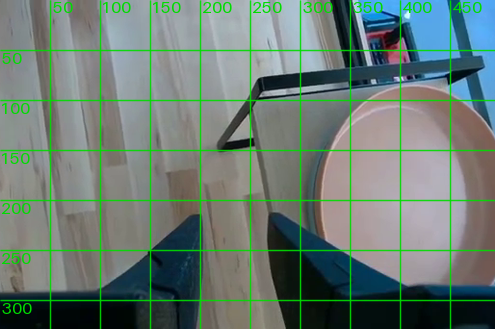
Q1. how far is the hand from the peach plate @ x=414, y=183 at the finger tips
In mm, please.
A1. about 229 mm

